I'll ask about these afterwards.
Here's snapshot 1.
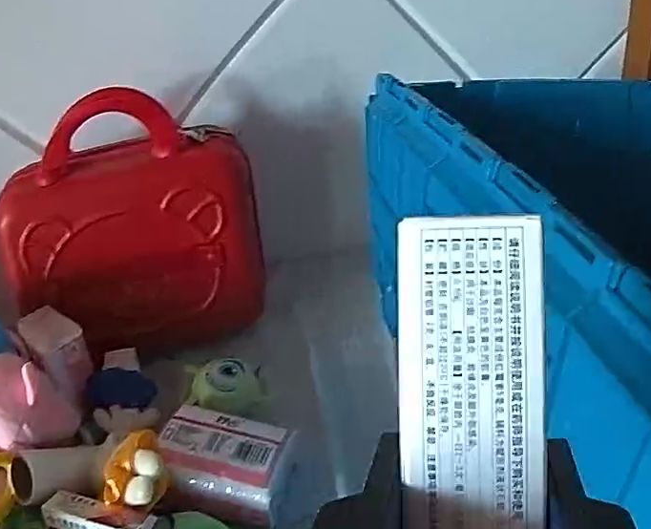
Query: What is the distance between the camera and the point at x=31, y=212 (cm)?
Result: 51.5
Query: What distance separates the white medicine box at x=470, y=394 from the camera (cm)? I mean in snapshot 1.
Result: 10.1
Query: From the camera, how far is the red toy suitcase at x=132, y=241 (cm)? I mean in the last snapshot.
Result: 55.4
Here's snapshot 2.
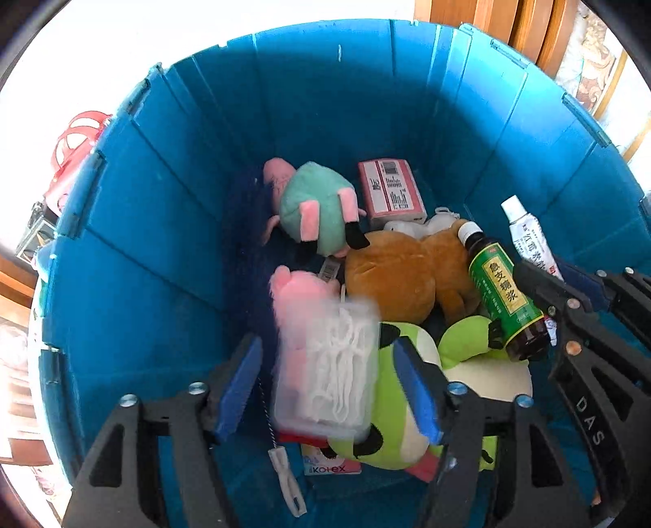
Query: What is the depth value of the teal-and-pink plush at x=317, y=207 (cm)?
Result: 23.7
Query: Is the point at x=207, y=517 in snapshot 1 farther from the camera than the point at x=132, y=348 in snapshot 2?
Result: yes
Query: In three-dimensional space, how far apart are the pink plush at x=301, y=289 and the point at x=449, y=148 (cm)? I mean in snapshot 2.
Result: 27.0
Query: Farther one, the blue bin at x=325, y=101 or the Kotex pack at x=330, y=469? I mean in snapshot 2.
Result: blue bin
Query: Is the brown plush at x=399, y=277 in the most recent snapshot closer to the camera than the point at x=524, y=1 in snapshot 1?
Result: yes
